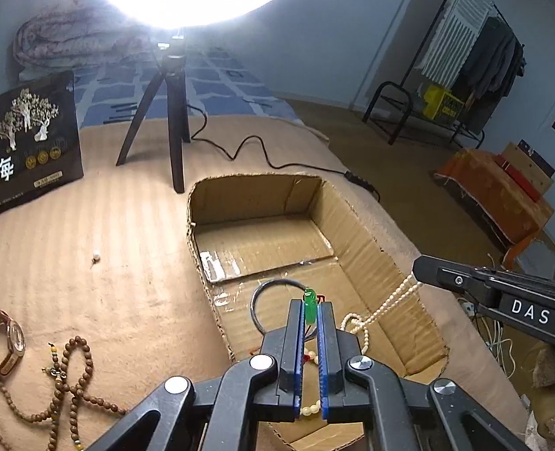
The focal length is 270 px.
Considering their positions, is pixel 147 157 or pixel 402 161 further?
pixel 402 161

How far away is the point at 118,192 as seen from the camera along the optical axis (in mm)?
318

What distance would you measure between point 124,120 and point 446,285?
1.963 ft

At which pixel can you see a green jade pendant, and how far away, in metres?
(309, 304), 0.118 metres

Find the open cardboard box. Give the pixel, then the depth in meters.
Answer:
(390, 270), 0.260 meters

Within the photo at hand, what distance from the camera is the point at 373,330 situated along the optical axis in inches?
10.17

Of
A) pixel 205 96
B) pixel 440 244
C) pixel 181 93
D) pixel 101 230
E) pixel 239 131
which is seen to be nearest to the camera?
pixel 101 230

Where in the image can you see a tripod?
(171, 107)

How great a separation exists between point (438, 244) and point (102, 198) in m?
1.169

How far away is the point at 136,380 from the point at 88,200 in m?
0.236

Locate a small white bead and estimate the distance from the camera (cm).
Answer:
(97, 256), 24.1 cm

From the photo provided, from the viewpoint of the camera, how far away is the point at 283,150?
1.632ft

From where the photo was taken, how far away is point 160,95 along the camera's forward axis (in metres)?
0.600

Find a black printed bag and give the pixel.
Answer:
[16, 147]

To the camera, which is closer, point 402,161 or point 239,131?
point 239,131

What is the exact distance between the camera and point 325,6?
1328 millimetres

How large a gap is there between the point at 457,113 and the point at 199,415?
2.539 meters

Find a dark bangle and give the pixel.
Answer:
[259,297]

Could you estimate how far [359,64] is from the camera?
175.2cm

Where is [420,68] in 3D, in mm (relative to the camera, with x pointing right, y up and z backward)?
(932, 1094, -1441)

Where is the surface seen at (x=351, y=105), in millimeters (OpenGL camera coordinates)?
(586, 994, -2035)

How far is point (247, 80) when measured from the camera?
0.853 m

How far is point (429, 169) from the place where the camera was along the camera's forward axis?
5.281ft
